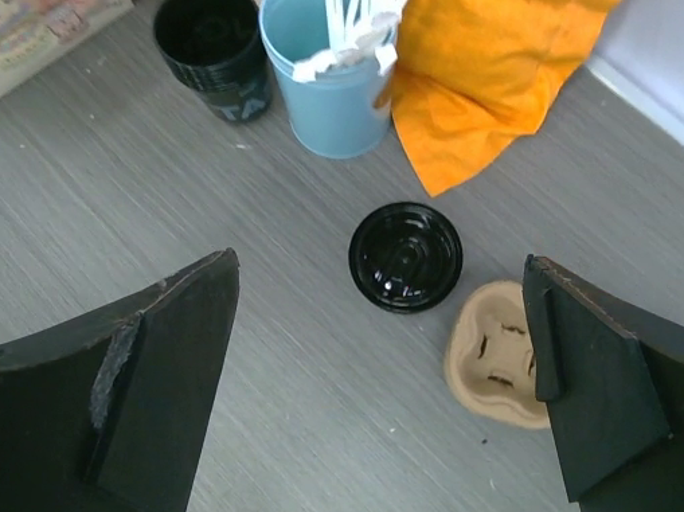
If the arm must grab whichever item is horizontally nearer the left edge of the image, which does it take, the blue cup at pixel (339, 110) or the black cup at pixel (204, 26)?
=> the black cup
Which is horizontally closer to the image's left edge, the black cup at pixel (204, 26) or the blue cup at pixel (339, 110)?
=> the black cup
